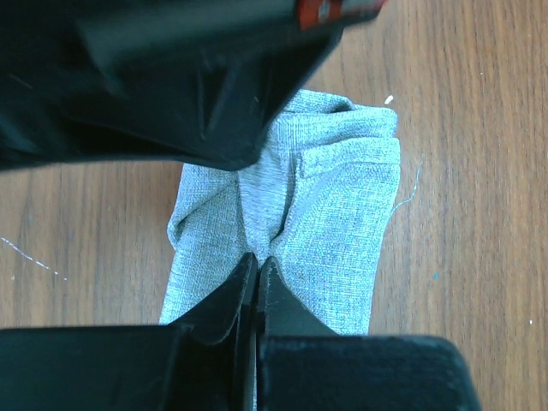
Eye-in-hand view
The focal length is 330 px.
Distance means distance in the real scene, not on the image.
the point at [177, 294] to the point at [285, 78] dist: 10.8 cm
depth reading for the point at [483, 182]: 16.8 cm
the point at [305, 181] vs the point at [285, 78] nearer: the point at [285, 78]
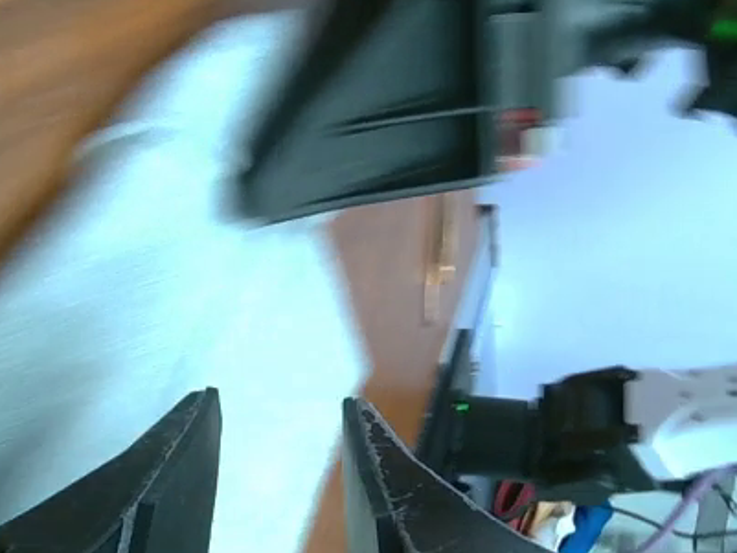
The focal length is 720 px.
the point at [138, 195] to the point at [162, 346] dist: 3.9 cm
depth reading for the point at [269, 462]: 24.9 cm
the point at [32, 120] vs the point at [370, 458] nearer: the point at [370, 458]
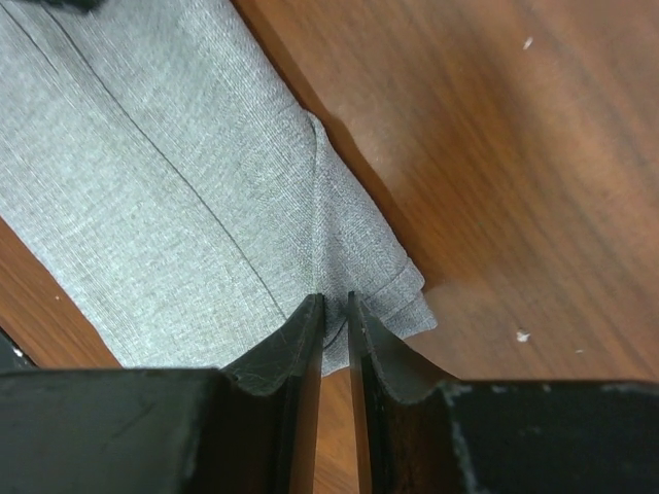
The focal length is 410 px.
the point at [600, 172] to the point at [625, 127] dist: 1.5 cm
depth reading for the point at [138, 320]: 20.7 cm
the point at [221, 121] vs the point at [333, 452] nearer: the point at [221, 121]
